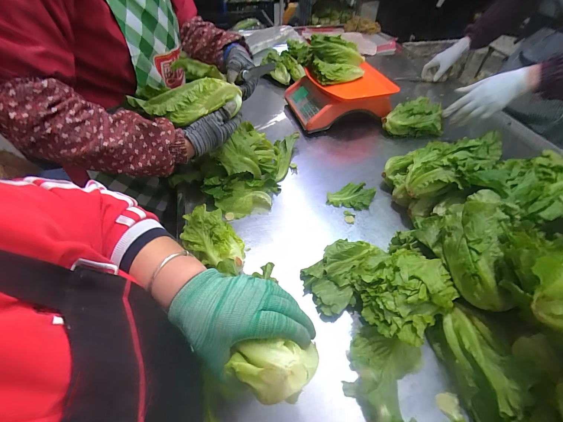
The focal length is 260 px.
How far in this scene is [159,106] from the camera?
0.468 meters

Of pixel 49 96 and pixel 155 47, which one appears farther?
pixel 155 47

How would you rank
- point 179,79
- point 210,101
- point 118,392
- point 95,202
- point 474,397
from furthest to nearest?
point 179,79 → point 210,101 → point 474,397 → point 95,202 → point 118,392

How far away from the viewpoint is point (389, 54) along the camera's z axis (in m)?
1.322

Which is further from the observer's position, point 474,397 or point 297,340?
point 474,397

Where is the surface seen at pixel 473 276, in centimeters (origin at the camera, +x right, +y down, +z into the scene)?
(28.2, 9.6, 37.9)

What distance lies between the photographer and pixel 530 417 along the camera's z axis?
32.0cm

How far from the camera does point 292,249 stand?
55.5cm

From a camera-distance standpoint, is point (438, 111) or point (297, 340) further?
point (438, 111)

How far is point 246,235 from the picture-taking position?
568 mm

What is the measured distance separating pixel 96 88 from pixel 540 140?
1268 mm

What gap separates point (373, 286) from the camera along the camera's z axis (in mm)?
431

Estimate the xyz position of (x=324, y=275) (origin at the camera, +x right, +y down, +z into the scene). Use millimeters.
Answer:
(80, 118, 477)

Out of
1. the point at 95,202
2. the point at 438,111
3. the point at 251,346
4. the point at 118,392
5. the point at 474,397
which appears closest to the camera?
the point at 118,392

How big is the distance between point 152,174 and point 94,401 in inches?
14.49

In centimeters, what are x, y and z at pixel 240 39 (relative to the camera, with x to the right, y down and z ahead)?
(-9.3, -39.2, 59.4)

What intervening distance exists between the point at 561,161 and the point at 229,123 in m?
0.781

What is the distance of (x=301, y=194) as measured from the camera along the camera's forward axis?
2.173 ft

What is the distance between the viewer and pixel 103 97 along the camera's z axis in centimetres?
50.8

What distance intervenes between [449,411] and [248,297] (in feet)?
1.194

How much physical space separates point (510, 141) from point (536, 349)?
0.854 meters

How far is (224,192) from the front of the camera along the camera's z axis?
0.627 metres

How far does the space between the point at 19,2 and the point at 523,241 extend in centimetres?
71.4
